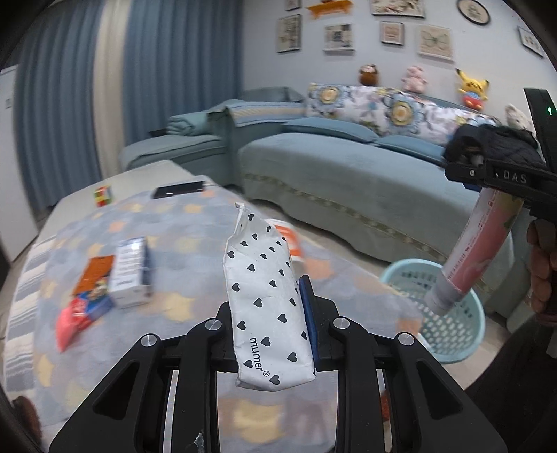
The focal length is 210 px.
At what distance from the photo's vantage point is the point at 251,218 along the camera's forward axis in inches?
4.12

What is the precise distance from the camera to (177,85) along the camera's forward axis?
171.0 cm

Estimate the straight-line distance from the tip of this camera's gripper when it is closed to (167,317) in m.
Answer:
0.193

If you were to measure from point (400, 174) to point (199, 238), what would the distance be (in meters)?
0.741

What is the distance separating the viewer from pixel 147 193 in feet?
1.883

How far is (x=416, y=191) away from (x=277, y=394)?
0.763 metres

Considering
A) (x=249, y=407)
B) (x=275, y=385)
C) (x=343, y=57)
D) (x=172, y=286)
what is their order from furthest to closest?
1. (x=343, y=57)
2. (x=172, y=286)
3. (x=249, y=407)
4. (x=275, y=385)

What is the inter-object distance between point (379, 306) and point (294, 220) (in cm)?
97.8

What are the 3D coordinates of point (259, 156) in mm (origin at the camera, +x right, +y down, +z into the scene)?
(-116, -434, 1191)

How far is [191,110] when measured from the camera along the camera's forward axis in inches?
77.94

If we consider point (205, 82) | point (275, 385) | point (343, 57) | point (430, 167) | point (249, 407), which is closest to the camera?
point (275, 385)

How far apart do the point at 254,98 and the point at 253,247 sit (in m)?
2.404

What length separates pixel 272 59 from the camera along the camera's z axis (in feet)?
5.850

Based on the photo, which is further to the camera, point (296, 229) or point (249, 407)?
point (296, 229)

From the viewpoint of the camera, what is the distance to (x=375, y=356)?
0.062 m

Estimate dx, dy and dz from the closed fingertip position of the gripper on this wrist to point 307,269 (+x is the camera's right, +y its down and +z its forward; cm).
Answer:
(4.4, 2.2, 18.8)

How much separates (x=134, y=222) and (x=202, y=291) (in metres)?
0.315

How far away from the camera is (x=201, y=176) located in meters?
0.708

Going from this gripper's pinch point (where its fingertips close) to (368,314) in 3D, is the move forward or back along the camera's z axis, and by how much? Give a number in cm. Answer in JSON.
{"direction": "forward", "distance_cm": 11.3}

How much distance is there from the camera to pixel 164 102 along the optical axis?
67.71 inches

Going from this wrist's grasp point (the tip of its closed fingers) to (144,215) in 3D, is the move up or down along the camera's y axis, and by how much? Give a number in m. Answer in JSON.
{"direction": "up", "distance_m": 0.076}

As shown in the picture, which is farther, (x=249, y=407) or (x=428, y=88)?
(x=428, y=88)

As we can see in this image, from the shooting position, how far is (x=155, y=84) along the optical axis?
1546 mm

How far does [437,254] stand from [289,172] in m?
0.795

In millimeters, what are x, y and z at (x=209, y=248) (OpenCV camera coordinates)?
(-122, 31, 360)

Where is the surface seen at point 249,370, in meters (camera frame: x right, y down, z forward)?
(-0.010, 0.048, 0.062)

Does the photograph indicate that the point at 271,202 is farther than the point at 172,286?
Yes
